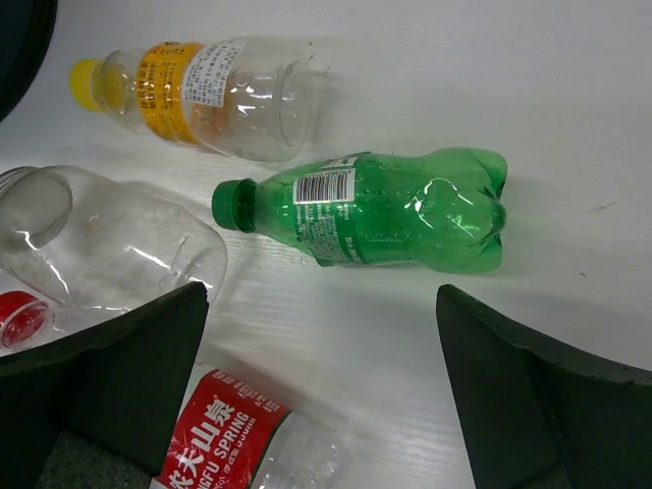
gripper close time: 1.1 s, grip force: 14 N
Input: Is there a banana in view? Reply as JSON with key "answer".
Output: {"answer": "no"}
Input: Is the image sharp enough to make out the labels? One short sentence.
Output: Yes, the image is fairly sharp and larger label print is readable.
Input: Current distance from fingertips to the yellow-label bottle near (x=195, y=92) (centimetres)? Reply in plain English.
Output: 12.6 cm.
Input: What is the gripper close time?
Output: 1.1 s
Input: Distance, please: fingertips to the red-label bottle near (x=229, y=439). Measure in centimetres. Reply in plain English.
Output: 10.4 cm away.
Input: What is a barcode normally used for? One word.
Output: Scanning
